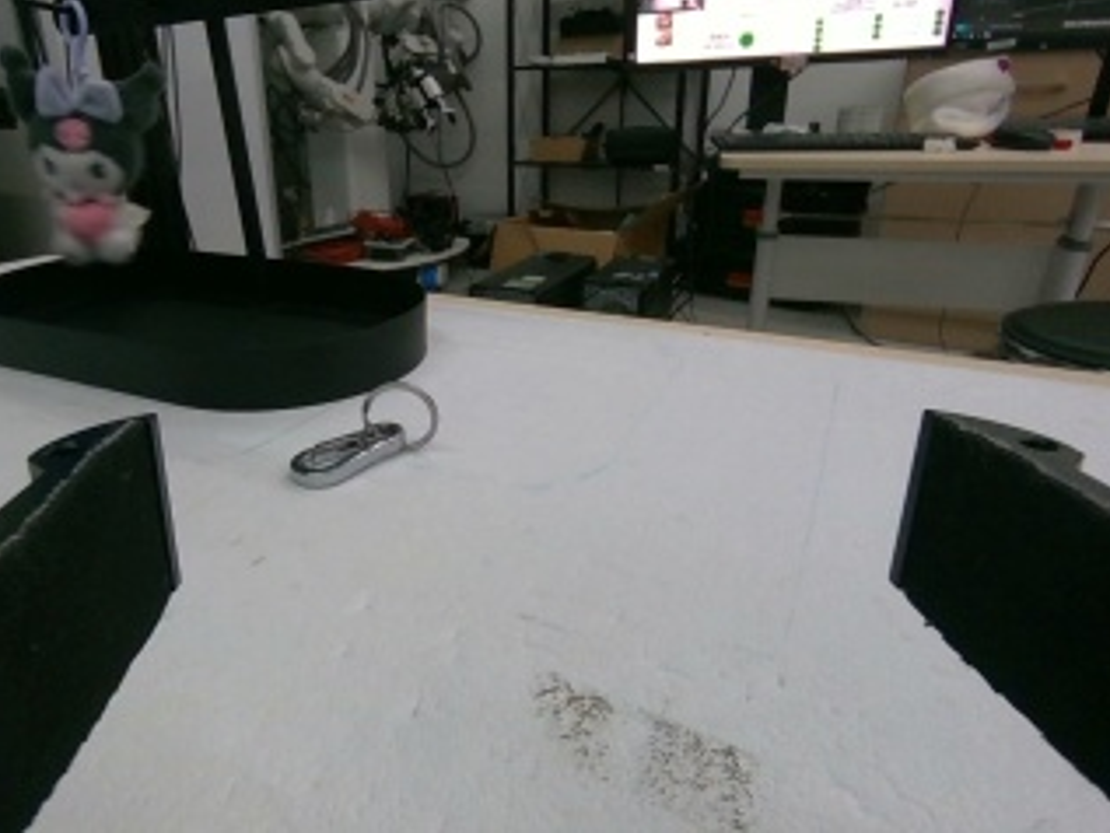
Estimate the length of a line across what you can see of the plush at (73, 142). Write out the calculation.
Real span ≈ 11.2 cm
Edges: (62, 253), (82, 68)
Span in the image = √((82 − 62)² + (253 − 68)²) = 186 px
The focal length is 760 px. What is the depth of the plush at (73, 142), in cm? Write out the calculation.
Distance = focal length × real span ÷ span in the image = 760 × 11.2 ÷ 186 = 45.8 cm
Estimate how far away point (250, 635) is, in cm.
20.3
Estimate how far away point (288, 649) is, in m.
0.198
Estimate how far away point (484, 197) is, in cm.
347.0
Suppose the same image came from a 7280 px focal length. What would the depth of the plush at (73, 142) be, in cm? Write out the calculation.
Distance = focal length × real span ÷ span in the image = 7280 × 11.2 ÷ 186 = 438.4 cm
